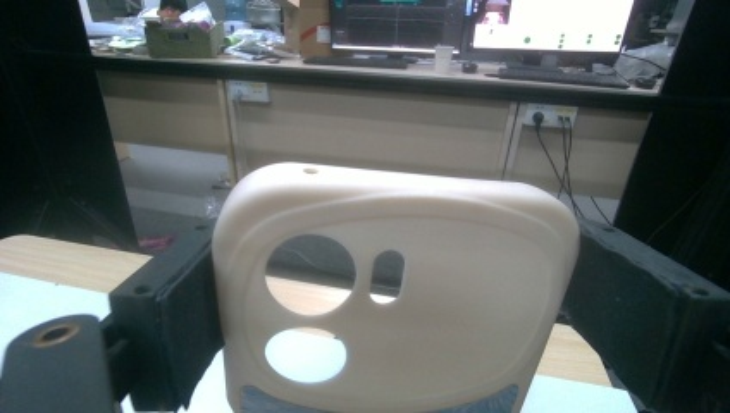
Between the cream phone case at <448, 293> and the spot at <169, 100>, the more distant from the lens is the spot at <169, 100>.
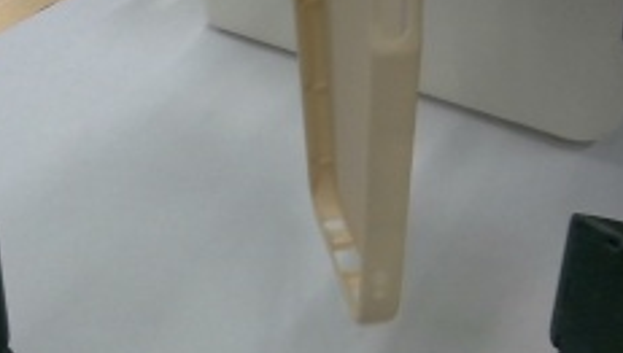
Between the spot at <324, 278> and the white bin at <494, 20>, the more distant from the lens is the white bin at <494, 20>.
